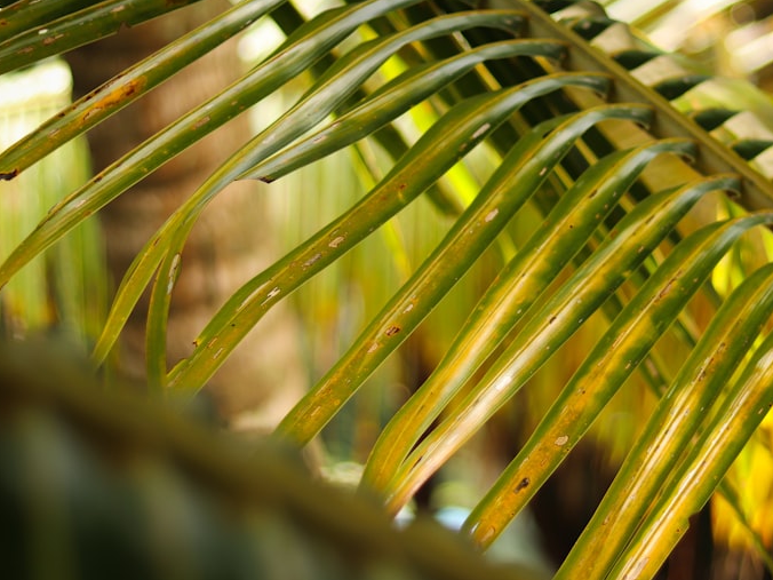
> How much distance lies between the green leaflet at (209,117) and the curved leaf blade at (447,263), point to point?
21.8 cm.
